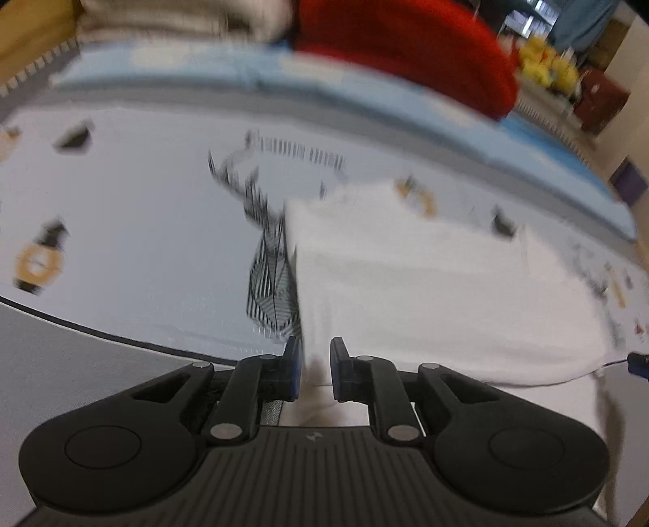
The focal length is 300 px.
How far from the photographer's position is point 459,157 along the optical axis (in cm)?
45.9

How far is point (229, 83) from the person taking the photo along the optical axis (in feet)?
1.303

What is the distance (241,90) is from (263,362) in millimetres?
438

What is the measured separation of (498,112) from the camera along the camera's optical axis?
1.950ft

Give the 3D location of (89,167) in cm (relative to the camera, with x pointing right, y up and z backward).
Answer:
(-25.5, 11.6, -25.2)

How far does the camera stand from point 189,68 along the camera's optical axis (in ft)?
1.262

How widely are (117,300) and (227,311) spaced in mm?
91

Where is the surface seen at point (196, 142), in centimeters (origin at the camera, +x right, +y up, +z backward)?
(-14.1, 15.1, -30.9)

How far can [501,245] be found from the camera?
360 mm

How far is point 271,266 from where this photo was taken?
0.824 ft

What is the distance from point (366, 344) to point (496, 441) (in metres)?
0.185

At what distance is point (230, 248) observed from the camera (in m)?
0.250

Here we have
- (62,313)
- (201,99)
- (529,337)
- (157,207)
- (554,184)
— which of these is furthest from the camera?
(554,184)

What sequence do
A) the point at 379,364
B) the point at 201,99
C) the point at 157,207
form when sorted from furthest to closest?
the point at 201,99 → the point at 157,207 → the point at 379,364

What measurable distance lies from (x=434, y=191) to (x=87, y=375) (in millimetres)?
429

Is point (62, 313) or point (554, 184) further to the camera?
point (554, 184)

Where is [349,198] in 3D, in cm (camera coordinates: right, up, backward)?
(3.5, 7.8, -31.8)

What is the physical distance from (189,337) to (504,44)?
81.10 inches

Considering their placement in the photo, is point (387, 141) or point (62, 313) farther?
point (387, 141)

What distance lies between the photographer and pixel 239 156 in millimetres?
312

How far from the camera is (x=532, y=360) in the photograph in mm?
267

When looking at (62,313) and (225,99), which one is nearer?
(62,313)

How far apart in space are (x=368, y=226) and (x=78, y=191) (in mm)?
312
